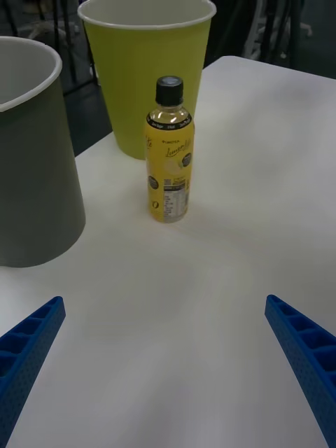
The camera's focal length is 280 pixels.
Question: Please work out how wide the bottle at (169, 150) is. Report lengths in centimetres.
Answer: 5.9

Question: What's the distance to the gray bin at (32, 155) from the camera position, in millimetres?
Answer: 266

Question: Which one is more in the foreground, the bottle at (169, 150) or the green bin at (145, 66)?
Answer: bottle

